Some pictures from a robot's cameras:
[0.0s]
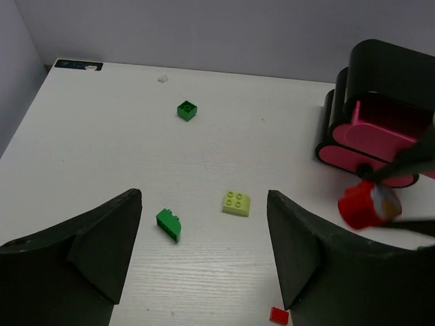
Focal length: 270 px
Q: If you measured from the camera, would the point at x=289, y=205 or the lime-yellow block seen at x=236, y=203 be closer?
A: point at x=289, y=205
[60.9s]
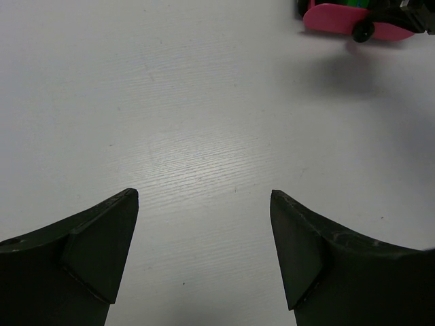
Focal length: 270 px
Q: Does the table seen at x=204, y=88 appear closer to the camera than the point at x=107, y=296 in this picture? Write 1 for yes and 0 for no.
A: 0
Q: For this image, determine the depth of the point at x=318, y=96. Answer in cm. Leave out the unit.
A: 39.6
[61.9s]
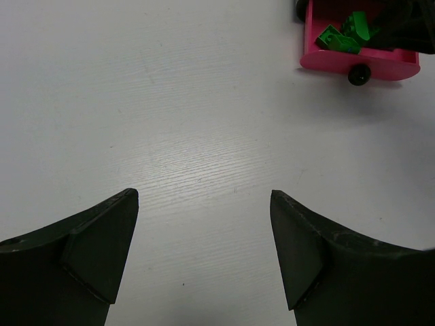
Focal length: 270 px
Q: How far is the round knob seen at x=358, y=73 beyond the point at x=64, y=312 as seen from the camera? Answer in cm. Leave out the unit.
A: 30.2
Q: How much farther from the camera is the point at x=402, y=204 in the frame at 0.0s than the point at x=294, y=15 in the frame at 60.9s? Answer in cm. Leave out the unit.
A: 9.3
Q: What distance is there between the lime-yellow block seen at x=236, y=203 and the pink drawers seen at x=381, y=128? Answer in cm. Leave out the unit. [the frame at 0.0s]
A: 24.7
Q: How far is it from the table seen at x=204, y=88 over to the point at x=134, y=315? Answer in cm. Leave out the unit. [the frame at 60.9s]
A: 30.2
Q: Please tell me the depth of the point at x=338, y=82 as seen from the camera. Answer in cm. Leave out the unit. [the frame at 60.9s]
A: 40.5
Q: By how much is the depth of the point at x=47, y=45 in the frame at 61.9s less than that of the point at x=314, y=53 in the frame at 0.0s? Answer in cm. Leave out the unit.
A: 29.8
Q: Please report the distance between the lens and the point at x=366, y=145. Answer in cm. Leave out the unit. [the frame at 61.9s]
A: 38.9
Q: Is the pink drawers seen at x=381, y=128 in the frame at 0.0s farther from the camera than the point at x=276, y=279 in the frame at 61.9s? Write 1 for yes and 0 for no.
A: 1
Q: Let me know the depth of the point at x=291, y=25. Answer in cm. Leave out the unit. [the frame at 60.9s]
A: 42.1
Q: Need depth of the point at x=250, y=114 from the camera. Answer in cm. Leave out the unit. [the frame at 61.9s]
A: 38.1
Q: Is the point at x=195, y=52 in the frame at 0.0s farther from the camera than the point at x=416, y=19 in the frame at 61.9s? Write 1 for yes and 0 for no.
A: 1
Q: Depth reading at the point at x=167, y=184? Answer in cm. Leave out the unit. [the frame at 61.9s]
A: 34.5
